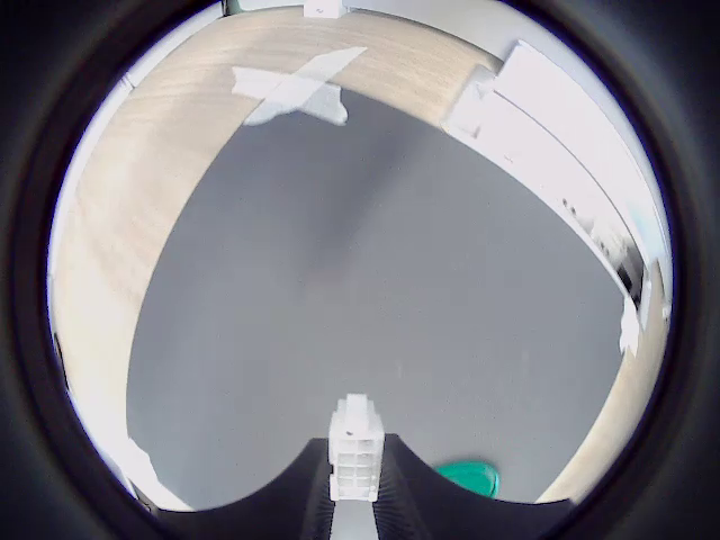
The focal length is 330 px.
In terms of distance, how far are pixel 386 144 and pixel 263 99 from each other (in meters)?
0.095

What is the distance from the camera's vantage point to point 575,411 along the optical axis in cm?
16.5

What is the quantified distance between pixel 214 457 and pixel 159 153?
22.8cm

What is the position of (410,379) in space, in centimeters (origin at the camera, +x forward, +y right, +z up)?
(16.2, 2.5, -5.4)

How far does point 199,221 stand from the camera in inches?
6.44

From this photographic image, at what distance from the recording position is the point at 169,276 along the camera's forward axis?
160 mm

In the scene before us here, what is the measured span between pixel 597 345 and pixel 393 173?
0.208 meters

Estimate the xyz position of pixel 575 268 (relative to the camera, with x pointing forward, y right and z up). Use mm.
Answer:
(173, 152, 8)

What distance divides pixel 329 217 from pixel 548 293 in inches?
5.64

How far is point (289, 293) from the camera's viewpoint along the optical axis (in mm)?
163

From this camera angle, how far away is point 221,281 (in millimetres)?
162

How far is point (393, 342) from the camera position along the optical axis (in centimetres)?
16.4

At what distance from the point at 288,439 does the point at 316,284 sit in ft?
0.304

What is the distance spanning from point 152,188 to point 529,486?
1.287 ft

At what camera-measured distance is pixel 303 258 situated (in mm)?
165

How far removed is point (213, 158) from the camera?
168 mm

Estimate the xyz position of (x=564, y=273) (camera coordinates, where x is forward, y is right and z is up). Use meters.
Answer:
(0.172, 0.137, 0.003)

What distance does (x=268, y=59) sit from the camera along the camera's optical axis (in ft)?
0.581
